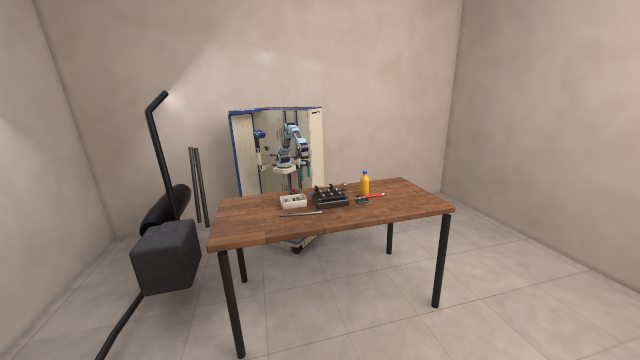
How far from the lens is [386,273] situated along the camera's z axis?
2.339m

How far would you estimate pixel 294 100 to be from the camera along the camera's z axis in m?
3.140

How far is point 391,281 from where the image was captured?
223.8 centimetres

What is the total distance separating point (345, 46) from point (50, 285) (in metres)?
3.730

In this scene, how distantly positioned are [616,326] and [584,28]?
2312mm

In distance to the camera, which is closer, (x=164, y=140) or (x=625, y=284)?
(x=625, y=284)

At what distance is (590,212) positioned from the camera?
7.344 feet

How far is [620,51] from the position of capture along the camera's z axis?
194.5 cm

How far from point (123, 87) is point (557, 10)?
4.266 m

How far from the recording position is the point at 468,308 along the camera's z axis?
76.06 inches

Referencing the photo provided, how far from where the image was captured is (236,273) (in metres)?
2.421

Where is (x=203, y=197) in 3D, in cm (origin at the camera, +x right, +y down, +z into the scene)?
(-115.1, 17.3, 251.8)

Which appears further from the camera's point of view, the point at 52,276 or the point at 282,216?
the point at 52,276

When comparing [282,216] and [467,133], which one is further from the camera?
[467,133]

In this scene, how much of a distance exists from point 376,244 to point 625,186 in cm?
205.5

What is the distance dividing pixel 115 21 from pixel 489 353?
415.3 cm

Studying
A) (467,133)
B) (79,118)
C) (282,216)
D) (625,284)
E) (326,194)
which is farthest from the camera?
(467,133)

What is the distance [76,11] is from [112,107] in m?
0.881

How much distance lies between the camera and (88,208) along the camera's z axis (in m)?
2.731

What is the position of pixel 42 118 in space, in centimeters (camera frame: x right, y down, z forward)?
(-247.8, -54.9, 227.6)

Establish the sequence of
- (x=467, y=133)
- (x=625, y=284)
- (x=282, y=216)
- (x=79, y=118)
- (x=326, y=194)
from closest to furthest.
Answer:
(x=282, y=216) < (x=326, y=194) < (x=625, y=284) < (x=79, y=118) < (x=467, y=133)

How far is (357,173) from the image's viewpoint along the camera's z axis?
11.990 ft

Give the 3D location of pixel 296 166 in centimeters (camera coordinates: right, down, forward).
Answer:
(-24.4, -14.0, 264.5)
